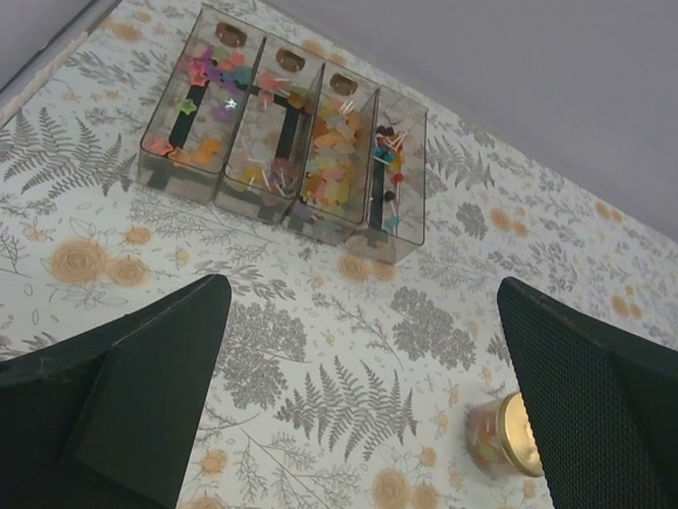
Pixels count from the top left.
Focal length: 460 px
distance, fingertips to the gold lid seen at 512,424: 394mm
